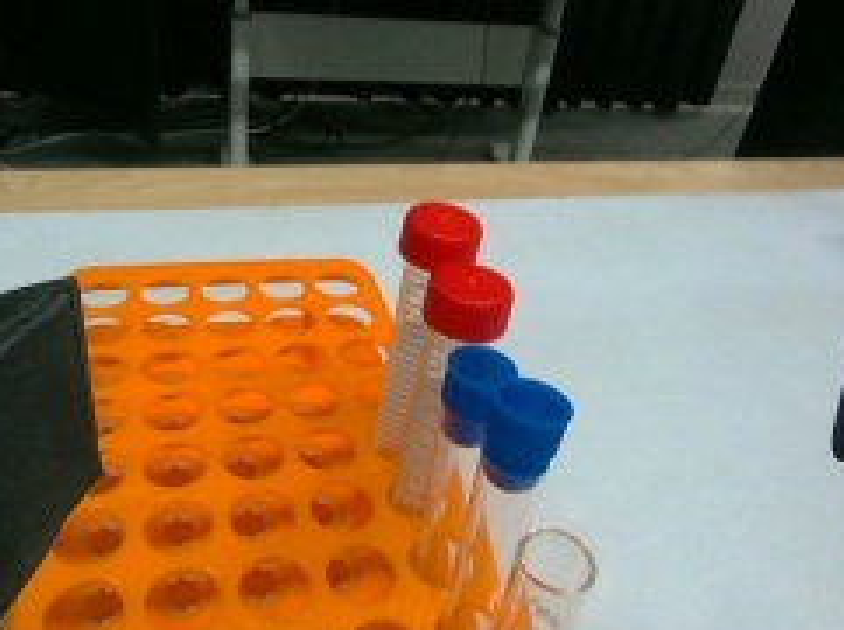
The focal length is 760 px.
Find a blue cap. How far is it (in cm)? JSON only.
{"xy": [478, 372], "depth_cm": 17.0}
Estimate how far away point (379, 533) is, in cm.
20.7
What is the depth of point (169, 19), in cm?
197.2
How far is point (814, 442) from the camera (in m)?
0.338
